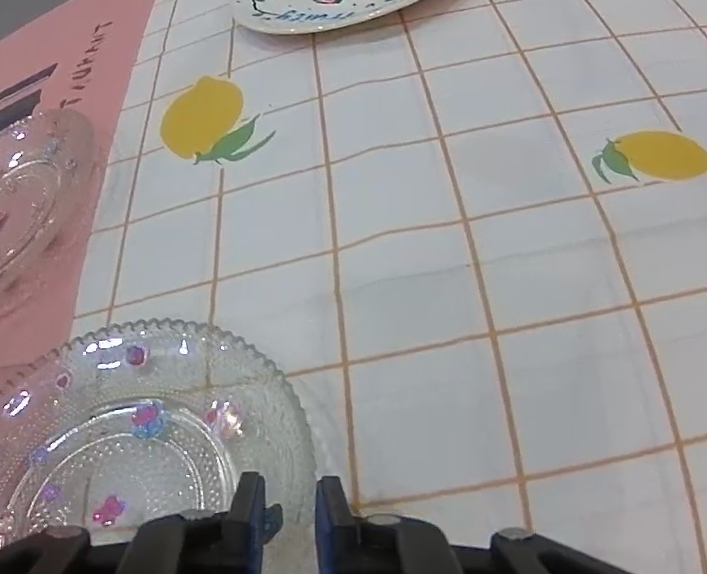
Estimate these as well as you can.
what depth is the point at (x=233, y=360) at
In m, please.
0.181 m

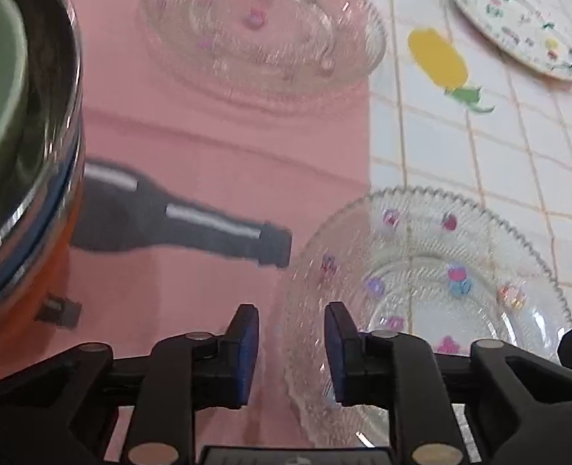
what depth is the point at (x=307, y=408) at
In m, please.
0.171 m

